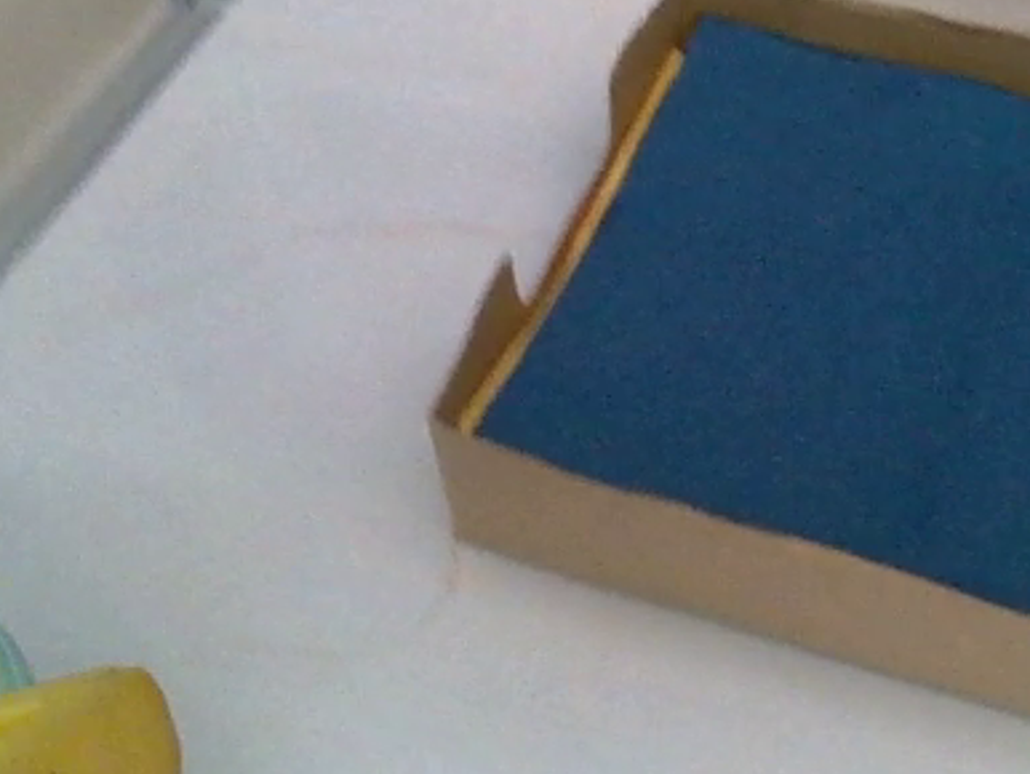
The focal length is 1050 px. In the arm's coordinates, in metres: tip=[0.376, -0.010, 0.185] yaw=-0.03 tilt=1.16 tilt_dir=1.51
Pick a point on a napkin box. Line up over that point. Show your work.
Napkin box: at (889, 334)
Going straight down, the gripper lands: below the picture
Gap right in the picture: about 0.065 m
Gap up in the picture: about 0.156 m
Picture right, in the arm's axes = (cos(yaw), sin(yaw)) = (cos(-0.03), sin(-0.03)) = (1.000, -0.030)
Picture up, in the arm's axes = (-sin(yaw), cos(yaw)) = (0.030, 1.000)
Move = gap right * picture right + gap up * picture up = 0.065 * (1.000, -0.030) + 0.156 * (0.030, 1.000) = (0.070, 0.154) m
New position = tip + move = (0.376, -0.010) + (0.070, 0.154) = (0.446, 0.144) m
Distance to move = sqrt(0.070^2 + 0.154^2) = 0.169 m
Lined up to begin with (within 0.02 m)? 0.169 >= 0.02, so no
